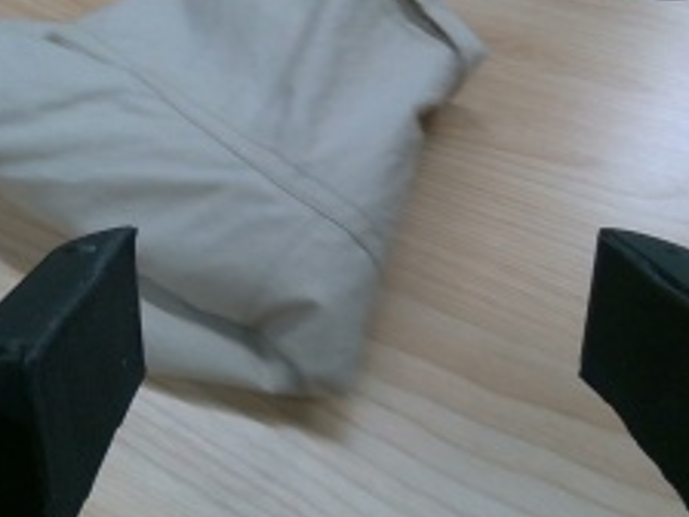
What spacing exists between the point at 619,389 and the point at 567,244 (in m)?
0.152

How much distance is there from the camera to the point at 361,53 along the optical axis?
22.8 centimetres

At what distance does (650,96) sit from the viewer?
293 mm

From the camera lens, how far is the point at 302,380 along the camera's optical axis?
19.1cm

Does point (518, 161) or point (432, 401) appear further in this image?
point (518, 161)

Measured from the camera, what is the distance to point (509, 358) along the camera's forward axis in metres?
0.207

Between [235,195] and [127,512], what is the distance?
3.51 inches

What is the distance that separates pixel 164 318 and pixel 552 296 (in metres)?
0.125

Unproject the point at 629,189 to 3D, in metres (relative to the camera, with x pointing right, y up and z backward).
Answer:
(0.108, 0.027, -0.258)

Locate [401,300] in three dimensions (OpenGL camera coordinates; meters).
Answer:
(0.018, -0.013, -0.218)

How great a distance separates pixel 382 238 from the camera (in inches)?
7.88

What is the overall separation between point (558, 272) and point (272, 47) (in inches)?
4.90

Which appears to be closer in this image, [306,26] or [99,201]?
[99,201]

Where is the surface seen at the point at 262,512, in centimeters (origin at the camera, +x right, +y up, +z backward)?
(-2.1, -6.6, -17.5)

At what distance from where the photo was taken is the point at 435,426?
0.632 feet

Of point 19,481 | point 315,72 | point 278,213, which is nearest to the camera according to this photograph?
point 19,481

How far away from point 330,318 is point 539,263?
8.7cm

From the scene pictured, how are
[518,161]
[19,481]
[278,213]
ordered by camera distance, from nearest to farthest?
[19,481], [278,213], [518,161]

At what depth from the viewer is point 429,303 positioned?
218mm

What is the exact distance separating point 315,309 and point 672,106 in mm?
198

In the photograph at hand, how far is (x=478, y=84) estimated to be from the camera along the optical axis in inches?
11.54

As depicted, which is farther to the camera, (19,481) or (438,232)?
(438,232)

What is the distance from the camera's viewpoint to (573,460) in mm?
190
